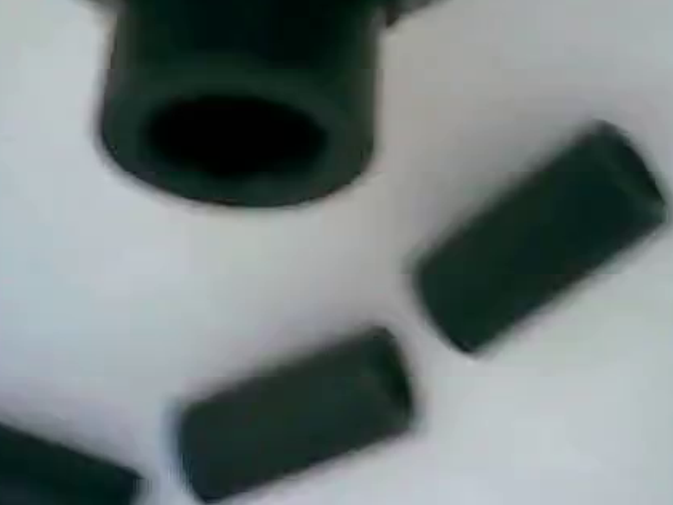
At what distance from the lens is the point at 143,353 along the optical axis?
0.23m

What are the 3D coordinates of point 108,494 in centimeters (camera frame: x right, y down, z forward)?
(-6.0, 6.4, 20.3)

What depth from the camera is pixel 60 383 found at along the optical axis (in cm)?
22.4

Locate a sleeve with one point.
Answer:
(236, 79)

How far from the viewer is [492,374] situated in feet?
0.72

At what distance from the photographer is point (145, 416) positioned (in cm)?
21.8

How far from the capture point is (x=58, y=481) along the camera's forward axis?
0.671 ft

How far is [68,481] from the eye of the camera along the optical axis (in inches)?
8.06

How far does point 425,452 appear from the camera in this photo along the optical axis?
0.21 meters

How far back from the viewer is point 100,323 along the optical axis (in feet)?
0.77
